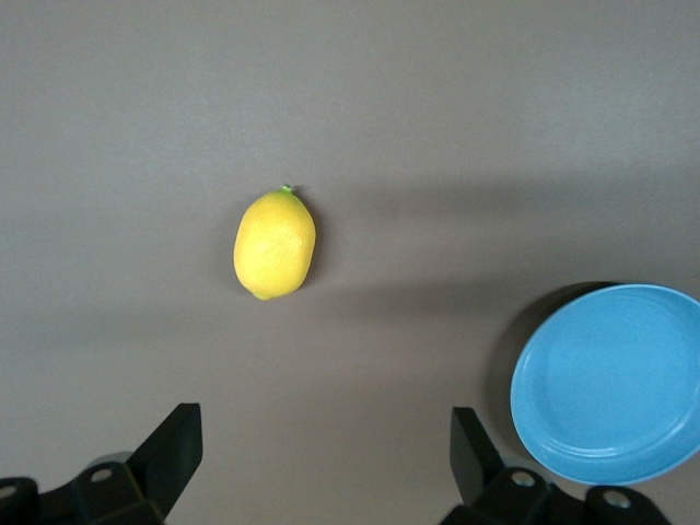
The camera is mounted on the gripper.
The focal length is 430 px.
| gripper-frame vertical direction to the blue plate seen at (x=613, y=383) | down |
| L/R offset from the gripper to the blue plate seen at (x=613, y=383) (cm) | right 25.5 |
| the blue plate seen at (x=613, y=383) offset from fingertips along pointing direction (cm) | 22.7 |
